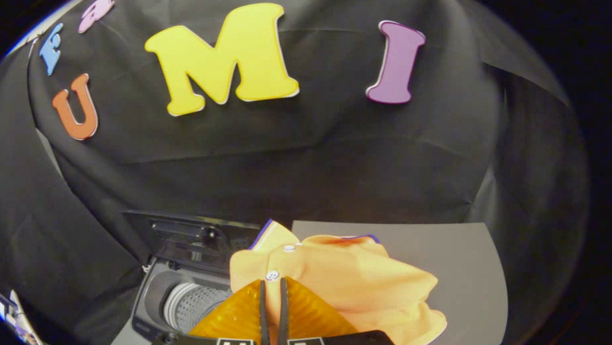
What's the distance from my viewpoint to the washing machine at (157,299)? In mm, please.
Somewhere near 388 mm.
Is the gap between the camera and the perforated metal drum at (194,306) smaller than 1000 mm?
Yes
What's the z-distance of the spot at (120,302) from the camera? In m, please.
The depth is 0.699 m.
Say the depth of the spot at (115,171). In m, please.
It's 0.618 m away.
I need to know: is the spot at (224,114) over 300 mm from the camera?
Yes
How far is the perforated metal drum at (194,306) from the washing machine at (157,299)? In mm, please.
Roughly 115 mm in a straight line.
